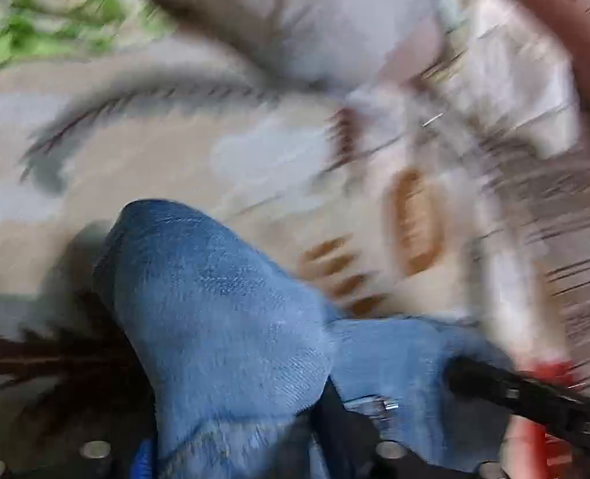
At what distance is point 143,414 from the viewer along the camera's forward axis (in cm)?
8.5

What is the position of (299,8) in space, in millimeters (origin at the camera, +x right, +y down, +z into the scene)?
(12, -198, 259)

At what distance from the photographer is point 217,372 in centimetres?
9.4

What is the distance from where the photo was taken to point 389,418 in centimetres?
13.5

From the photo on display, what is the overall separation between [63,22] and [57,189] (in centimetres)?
15.5

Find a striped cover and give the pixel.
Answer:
(589, 218)

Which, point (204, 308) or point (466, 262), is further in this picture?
point (466, 262)

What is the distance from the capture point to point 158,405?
0.286 feet

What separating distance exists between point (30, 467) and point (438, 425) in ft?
0.62

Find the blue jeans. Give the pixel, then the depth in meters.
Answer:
(229,311), 0.102 meters

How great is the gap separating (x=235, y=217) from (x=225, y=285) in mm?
113

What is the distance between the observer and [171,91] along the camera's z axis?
0.24 meters

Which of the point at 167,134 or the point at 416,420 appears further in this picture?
the point at 167,134

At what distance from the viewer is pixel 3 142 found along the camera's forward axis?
0.15m

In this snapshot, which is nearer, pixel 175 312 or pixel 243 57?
pixel 175 312

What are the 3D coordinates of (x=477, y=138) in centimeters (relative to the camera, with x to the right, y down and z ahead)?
(38.1, -21.7, 65.2)

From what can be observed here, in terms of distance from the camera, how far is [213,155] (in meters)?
0.23

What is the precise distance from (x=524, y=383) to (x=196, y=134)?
0.25m

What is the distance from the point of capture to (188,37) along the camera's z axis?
29.3cm
